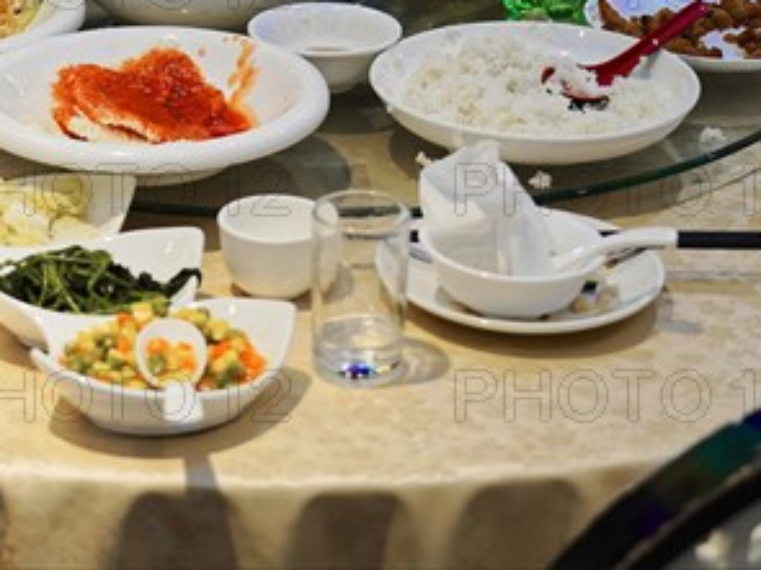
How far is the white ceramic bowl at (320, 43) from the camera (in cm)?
203.3
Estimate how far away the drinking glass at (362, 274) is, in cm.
149.9
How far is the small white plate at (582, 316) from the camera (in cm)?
157.3
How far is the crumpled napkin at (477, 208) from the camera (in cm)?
158.8
